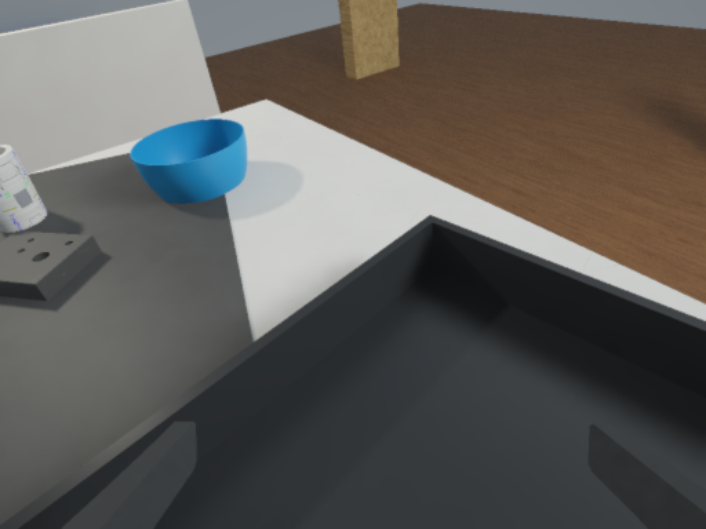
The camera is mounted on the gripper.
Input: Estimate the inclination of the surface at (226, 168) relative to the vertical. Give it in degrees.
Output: 10
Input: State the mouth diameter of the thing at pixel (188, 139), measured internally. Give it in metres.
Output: 0.105
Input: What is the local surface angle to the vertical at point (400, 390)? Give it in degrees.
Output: 90
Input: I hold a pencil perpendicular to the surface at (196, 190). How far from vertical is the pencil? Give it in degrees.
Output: 73
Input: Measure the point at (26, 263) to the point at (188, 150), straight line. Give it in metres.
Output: 0.201
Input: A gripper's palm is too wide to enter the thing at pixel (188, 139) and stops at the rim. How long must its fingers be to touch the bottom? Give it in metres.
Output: 0.037
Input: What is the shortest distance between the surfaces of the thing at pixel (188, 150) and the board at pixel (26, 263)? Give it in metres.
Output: 0.074
